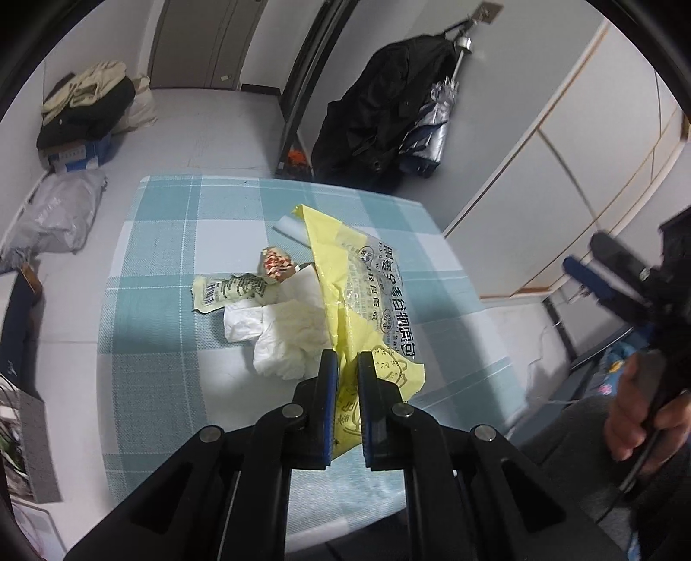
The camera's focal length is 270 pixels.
From the teal checked cloth at (x=172, y=241) to the pale green wrapper at (x=228, y=291) it is 3.6 inches.
The depth at the teal checked cloth at (x=172, y=241) is 8.2 inches.
Seen from the camera, the white packet at (x=289, y=227) lies at a depth of 10.6 inches.
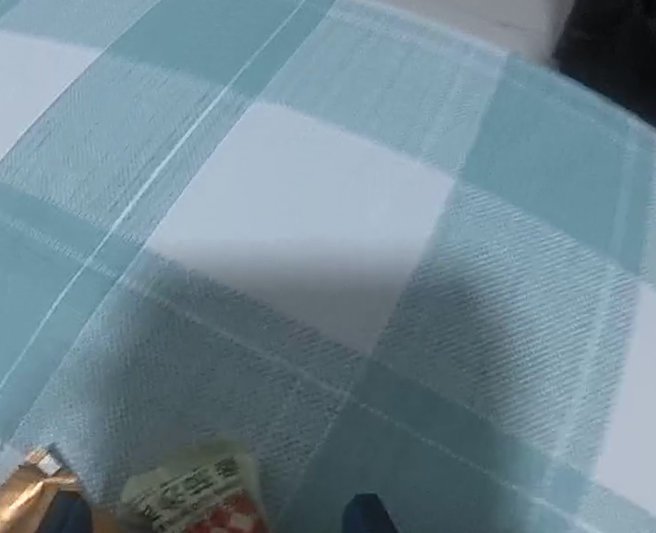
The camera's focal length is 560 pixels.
From the desk at (x=297, y=185) to the point at (x=61, y=227) it is 3.0 inches.
The depth at the desk at (x=297, y=185) is 6.8 inches.
Seen from the camera, the point at (x=238, y=285) lies at a depth of 6.1 inches.
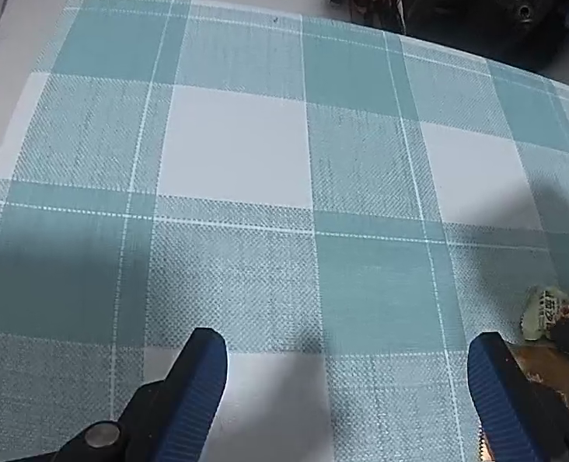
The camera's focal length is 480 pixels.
From the point at (x=438, y=391) to the point at (x=106, y=222) it is 6.4 inches.
The depth at the red-and-white wrapper at (x=551, y=311) is 8.7 inches.
Seen from the camera, the point at (x=151, y=322) lies at a depth of 7.2 inches.
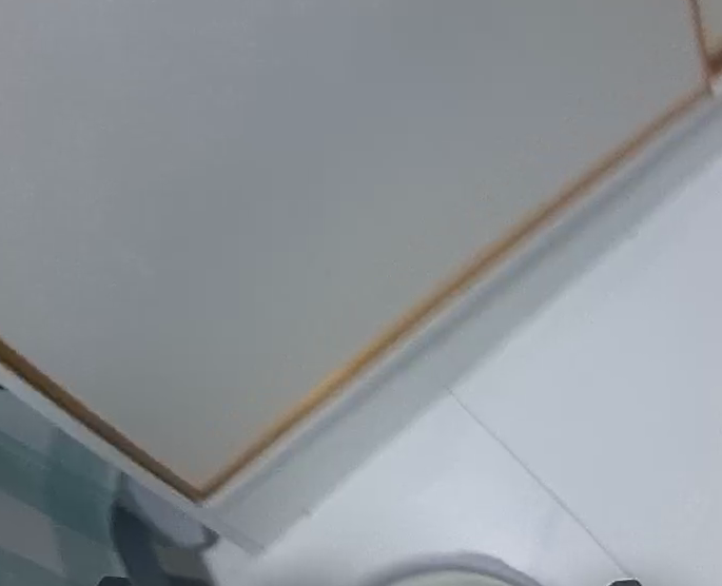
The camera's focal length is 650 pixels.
From the point at (x=648, y=220) to the bin at (x=443, y=570) it is 22.7 inches.
The depth at the bin at (x=443, y=570) is 14.5 inches.
Seen from the camera, the point at (x=662, y=432) lies at a depth of 23.2 inches.
